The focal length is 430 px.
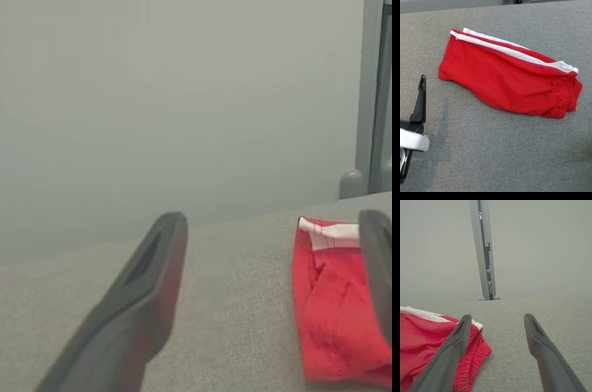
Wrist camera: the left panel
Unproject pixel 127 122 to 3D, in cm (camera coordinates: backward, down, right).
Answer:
(-60.8, -9.8, -8.8)

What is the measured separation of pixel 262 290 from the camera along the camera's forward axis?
292 mm

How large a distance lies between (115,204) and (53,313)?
0.356m

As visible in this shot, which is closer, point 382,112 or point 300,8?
point 300,8

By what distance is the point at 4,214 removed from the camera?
0.651m

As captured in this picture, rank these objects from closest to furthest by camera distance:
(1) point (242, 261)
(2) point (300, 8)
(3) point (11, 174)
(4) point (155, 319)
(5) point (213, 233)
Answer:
(4) point (155, 319) < (1) point (242, 261) < (5) point (213, 233) < (2) point (300, 8) < (3) point (11, 174)

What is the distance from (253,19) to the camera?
0.558 m

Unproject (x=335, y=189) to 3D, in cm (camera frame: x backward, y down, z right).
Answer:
(-70.3, -1.0, 23.4)

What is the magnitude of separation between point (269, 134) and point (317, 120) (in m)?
0.077

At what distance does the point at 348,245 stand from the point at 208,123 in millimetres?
369

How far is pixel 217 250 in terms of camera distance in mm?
349

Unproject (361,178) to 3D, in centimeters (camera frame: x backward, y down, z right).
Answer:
(-69.8, -3.0, 27.9)

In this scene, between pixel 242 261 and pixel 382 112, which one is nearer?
pixel 242 261

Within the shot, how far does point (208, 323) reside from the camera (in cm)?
27.4

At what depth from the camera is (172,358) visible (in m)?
0.255

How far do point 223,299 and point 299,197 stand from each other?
438mm

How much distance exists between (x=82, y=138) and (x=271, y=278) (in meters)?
0.391

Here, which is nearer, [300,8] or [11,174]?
[300,8]

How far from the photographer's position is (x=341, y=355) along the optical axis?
0.673 feet

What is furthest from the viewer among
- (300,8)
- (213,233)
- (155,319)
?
(300,8)

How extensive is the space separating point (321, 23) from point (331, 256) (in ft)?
1.316

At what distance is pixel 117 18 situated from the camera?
0.544m

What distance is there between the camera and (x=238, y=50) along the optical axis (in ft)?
1.887
